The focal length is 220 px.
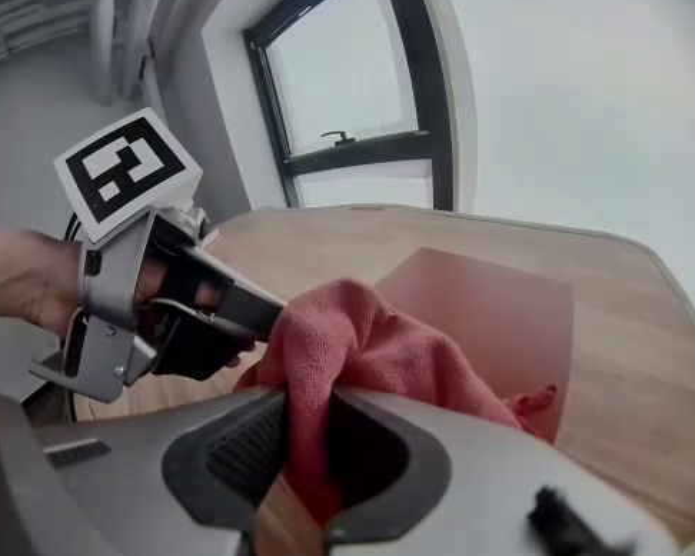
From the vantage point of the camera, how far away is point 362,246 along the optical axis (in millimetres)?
390

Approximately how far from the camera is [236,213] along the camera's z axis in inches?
50.42

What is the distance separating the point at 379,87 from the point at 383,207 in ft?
2.05

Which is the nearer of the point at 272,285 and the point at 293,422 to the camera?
the point at 293,422

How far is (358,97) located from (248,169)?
68.9 centimetres

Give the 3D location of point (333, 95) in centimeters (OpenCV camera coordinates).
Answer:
(-3.3, -89.1, 86.8)

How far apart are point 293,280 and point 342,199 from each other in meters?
0.97

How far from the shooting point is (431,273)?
0.736ft

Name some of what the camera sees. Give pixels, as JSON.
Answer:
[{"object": "book", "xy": [491, 306]}]

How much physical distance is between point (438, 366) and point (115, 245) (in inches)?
6.76

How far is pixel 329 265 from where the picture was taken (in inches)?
13.61

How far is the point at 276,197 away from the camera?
123.8cm

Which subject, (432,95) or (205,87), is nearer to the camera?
(432,95)

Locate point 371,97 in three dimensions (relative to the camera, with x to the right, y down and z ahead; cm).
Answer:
(13.2, -78.7, 79.6)

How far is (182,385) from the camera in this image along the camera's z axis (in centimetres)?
17.0

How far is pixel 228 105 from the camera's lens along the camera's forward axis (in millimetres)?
852

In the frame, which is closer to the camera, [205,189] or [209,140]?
[209,140]

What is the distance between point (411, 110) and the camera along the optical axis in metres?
0.74
